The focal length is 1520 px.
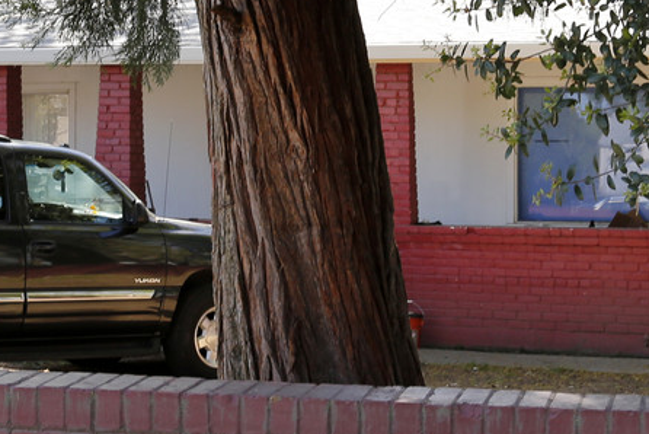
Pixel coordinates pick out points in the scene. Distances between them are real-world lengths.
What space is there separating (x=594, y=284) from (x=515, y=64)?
8593 millimetres

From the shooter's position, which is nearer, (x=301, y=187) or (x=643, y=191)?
(x=643, y=191)

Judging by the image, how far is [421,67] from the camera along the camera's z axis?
15.6 metres

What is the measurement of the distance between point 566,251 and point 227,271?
7793 millimetres

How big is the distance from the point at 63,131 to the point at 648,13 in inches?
552

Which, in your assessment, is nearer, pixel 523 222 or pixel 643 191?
pixel 643 191

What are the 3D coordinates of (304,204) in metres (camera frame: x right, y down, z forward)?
(-0.09, -0.06, 6.78)

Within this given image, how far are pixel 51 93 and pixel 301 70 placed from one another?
12.1 meters

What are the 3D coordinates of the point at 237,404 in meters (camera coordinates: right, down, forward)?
(-0.25, 0.54, 4.51)

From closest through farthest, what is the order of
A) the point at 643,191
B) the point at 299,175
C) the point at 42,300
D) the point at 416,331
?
the point at 643,191 → the point at 299,175 → the point at 42,300 → the point at 416,331

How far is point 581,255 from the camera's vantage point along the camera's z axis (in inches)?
558

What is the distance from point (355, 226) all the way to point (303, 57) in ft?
2.62

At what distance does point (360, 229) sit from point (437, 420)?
8.37 feet

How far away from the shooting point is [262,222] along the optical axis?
678cm

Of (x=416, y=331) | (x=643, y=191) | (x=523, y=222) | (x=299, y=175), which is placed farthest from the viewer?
(x=523, y=222)

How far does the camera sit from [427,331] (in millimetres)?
14640

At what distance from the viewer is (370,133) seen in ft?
23.2

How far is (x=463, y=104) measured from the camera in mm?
16246

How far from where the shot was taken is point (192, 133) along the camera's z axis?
17646 mm

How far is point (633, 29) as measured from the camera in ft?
16.1

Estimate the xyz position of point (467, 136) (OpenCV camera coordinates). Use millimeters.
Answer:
(1511, -856, 16165)

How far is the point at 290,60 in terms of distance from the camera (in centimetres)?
673

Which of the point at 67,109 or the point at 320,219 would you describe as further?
the point at 67,109
